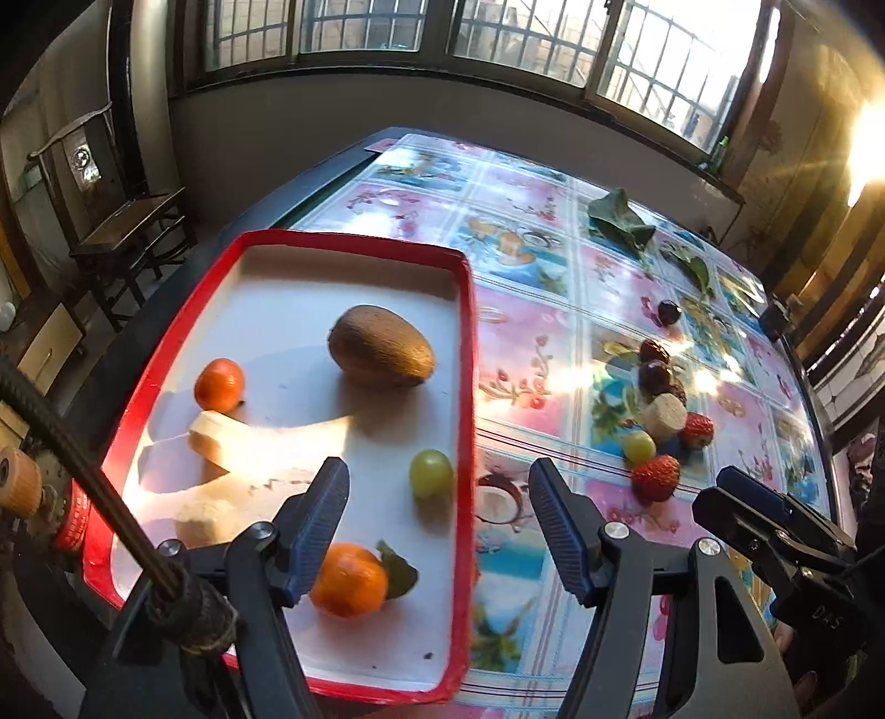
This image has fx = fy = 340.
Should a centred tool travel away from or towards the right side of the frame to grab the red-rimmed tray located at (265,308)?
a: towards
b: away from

b

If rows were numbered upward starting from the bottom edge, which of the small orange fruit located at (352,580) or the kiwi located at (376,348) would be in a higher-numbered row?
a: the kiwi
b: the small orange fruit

a

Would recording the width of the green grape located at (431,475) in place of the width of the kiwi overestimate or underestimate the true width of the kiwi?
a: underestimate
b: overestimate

a

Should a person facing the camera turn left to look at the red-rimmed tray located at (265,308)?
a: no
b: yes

a

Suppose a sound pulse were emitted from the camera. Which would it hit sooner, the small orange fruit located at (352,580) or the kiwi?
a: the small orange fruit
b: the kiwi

a

